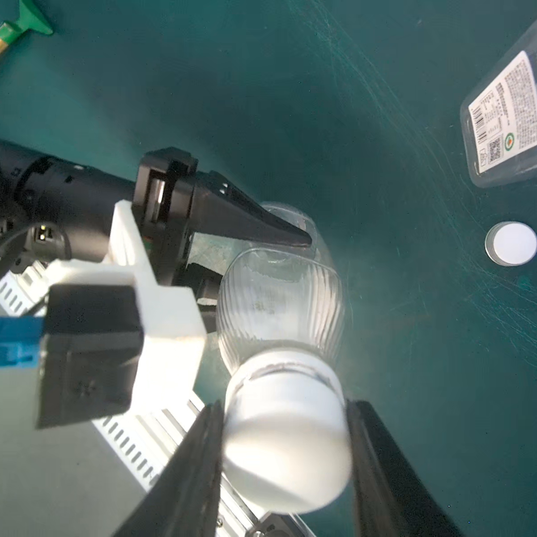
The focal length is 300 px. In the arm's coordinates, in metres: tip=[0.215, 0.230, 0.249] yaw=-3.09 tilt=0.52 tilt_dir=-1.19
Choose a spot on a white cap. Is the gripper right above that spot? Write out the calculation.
White cap: at (287, 447)
Spot straight below the gripper: (291, 425)
Offset right in the image ~ 0.000 m
Offset up in the image ~ -0.001 m
Image right, in the arm's axes = (cos(yaw), sin(yaw)) = (cos(-3.09), sin(-3.09)) = (-0.999, -0.052)
Image up, in the arm's axes = (-sin(yaw), cos(yaw)) = (0.052, -0.999)
Move = offset right * image right + offset up * image up = 0.000 * (-0.999, -0.052) + (-0.001) * (0.052, -0.999) = (0.000, 0.001) m
New position = tip + move = (0.215, 0.230) + (0.000, 0.001) = (0.215, 0.231) m
Distance to move = sqrt(0.000**2 + 0.001**2) = 0.001 m
Lined up (within 0.02 m)? 0.001 < 0.02, so yes
